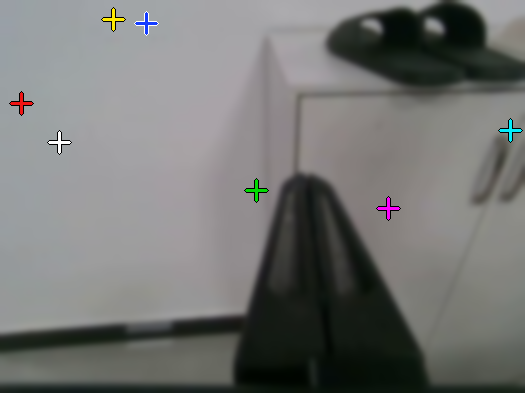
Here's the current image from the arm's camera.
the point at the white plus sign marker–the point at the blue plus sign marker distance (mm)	243
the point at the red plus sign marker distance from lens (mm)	554
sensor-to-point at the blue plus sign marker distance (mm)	509
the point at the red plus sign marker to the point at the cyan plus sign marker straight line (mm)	691
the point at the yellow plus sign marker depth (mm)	502
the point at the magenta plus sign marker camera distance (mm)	479
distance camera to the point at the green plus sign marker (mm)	685
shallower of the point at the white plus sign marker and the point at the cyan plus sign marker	point at the cyan plus sign marker
